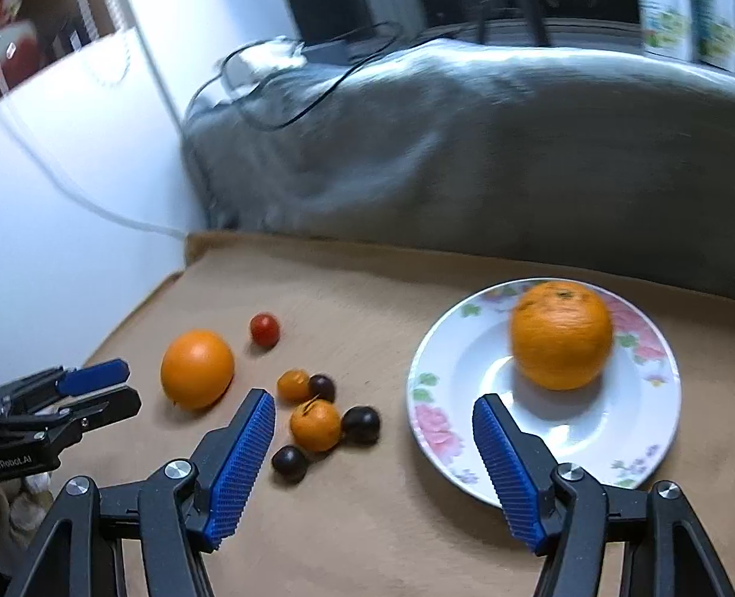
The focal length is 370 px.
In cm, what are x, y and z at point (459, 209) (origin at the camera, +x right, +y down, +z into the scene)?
(7.4, -7.2, 28.5)

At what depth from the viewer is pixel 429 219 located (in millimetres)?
307

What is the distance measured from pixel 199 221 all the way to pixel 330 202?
288mm

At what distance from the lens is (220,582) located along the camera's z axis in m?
0.173

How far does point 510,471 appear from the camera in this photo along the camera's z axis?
78mm

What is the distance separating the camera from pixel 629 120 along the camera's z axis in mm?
172

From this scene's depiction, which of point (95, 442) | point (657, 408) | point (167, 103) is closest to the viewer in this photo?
point (657, 408)

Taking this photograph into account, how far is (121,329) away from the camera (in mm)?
439

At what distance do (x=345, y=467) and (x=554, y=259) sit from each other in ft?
0.757

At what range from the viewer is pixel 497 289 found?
267 mm

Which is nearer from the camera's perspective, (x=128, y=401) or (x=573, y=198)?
(x=128, y=401)

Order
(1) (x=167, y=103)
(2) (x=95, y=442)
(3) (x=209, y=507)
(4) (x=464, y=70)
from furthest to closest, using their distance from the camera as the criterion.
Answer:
(1) (x=167, y=103) → (2) (x=95, y=442) → (4) (x=464, y=70) → (3) (x=209, y=507)

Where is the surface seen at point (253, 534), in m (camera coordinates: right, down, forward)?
(-0.077, 0.158, 0.200)

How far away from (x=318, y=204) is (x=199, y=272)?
23.8cm

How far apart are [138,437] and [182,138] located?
1.361 feet

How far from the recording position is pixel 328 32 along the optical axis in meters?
0.735

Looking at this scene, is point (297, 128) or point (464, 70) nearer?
point (464, 70)

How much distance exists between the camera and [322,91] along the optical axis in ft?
0.970

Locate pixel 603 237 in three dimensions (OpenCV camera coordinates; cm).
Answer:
(18.4, -4.8, 23.9)

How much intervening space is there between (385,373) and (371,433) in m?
0.056

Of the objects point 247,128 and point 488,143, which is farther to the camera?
point 247,128

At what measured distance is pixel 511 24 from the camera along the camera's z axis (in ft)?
2.300

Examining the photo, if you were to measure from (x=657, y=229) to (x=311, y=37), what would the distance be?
31.80 inches
